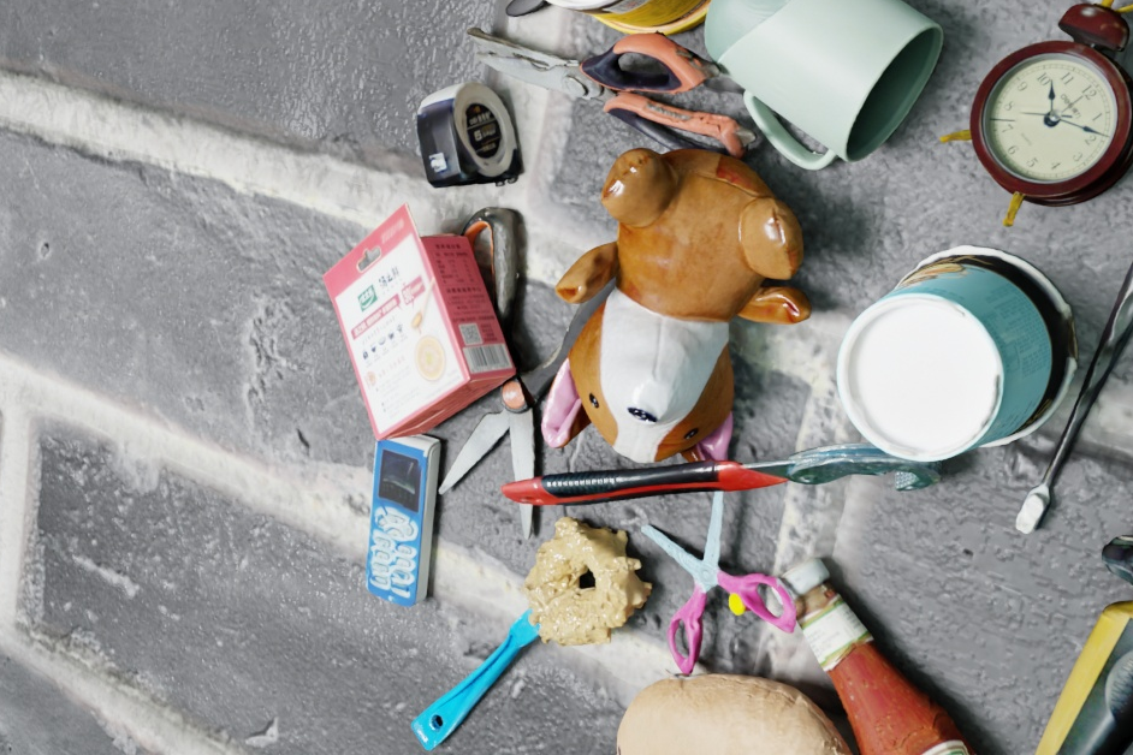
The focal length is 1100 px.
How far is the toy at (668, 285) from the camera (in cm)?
63.1
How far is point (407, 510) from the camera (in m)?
0.785
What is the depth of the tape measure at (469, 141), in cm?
71.5
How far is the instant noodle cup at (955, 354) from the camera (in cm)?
55.6
